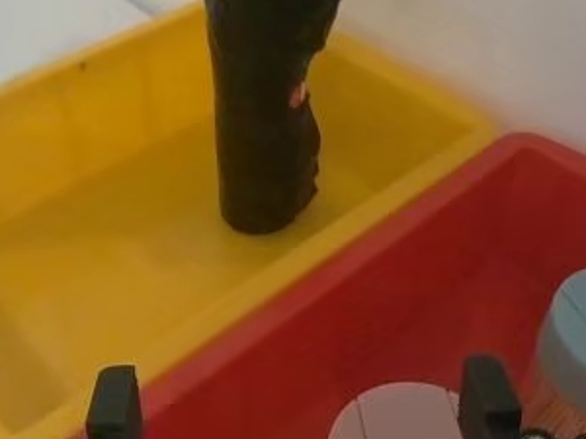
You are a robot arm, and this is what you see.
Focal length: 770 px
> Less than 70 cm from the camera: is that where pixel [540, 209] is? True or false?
True.
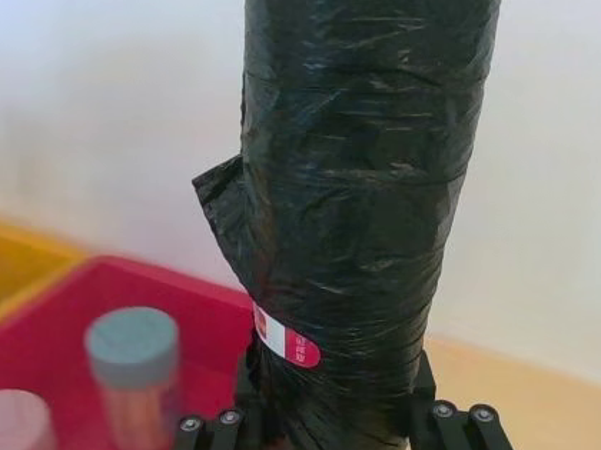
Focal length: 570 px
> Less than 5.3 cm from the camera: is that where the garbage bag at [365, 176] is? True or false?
False.
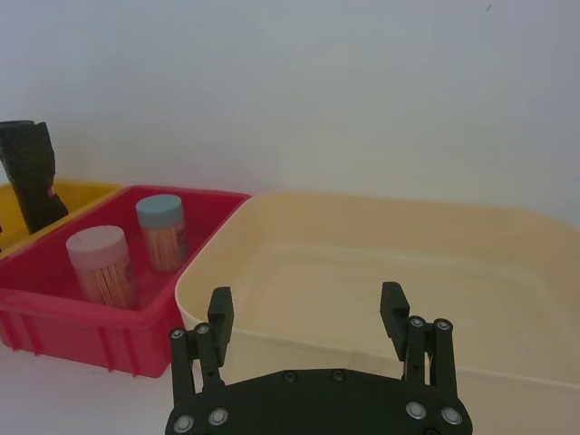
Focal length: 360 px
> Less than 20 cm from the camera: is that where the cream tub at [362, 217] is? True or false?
False.
